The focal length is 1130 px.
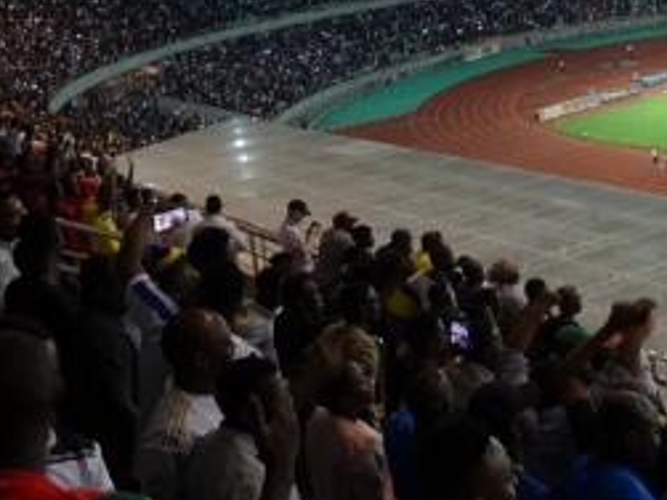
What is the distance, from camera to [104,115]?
39.9 metres

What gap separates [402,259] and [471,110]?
37.3m

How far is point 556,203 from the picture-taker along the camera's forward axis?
2227 cm

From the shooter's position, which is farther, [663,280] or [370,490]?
[663,280]

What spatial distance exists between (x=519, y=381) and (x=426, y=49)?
52.6 m

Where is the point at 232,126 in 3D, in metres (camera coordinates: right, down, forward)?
(-2.87, -3.55, 32.17)

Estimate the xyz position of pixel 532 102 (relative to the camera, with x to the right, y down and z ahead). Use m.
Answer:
(8.42, -6.23, 46.79)

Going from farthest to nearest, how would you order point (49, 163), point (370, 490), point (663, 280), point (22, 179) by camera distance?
point (663, 280) > point (49, 163) > point (22, 179) > point (370, 490)

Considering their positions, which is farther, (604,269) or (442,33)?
(442,33)

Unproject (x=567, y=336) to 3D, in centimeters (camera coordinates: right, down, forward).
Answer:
(156, 57, 747)

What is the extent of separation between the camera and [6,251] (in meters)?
8.02

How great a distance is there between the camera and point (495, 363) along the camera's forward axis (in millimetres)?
7220

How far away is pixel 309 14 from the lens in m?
57.5

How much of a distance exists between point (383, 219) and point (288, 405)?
18.7 m

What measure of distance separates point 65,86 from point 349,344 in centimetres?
3807

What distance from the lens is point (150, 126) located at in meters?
40.3

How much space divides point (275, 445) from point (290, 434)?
0.05 m

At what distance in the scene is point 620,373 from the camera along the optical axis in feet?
22.9

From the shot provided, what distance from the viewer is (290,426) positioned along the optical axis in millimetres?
3291

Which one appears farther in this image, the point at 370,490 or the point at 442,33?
the point at 442,33

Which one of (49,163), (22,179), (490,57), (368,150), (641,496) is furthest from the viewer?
(490,57)

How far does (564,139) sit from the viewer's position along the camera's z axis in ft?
131

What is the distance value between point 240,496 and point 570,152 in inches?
1391
